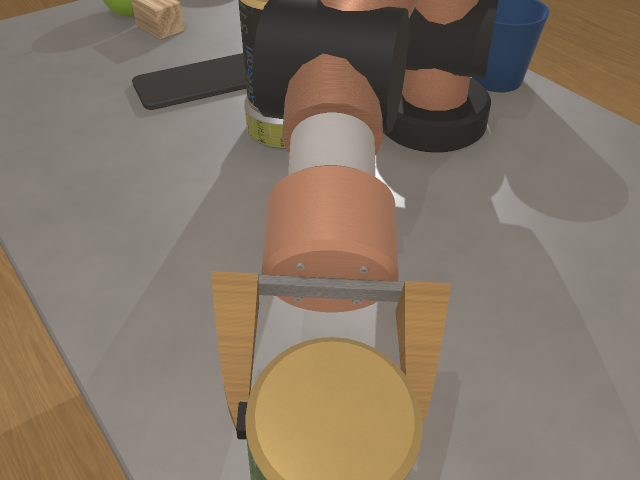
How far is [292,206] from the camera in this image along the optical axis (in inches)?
14.43

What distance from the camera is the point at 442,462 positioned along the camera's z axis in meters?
0.413

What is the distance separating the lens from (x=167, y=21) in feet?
2.737

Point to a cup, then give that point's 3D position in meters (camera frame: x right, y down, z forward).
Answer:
(513, 43), at (0.198, -0.201, 0.691)

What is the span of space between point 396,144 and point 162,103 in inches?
9.98

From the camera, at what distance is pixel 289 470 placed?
0.265 meters

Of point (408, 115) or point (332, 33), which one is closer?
point (332, 33)

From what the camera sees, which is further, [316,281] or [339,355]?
[316,281]

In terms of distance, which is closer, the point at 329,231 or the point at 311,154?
the point at 329,231

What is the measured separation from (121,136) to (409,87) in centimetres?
29.2

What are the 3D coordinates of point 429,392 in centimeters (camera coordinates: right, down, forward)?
(5.5, 7.6, 33.8)

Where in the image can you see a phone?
(190, 82)

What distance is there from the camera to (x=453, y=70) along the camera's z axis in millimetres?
614

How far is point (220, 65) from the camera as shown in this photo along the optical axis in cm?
77.4

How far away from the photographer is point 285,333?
19.30 inches

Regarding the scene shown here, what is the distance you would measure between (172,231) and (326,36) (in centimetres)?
22.8

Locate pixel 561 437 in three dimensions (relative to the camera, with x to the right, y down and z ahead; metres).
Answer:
(0.152, 0.124, 0.425)

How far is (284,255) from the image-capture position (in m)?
0.356

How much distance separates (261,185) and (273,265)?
0.875ft
